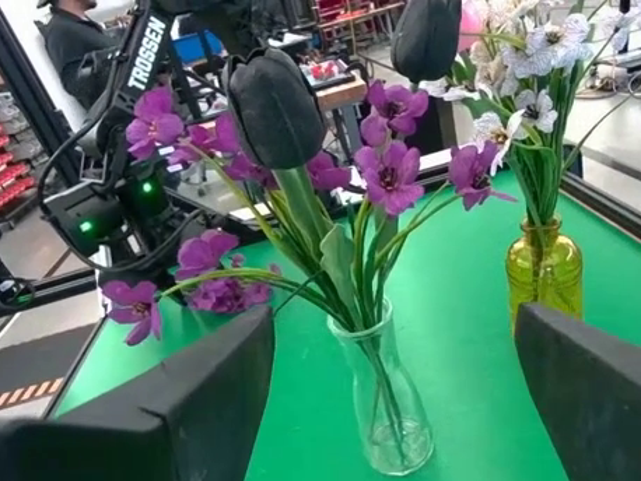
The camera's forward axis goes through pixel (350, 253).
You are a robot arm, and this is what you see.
Input: With the camera at the origin and axes x right, y down, z forward, what are the coordinates of the amber vase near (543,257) in millimeters?
Output: (170, 9, 395)
Input: What is the position of the dark bloom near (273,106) in millimeters, measured from the camera along the axes x right, y down, z forward?
Output: (-26, -49, 157)
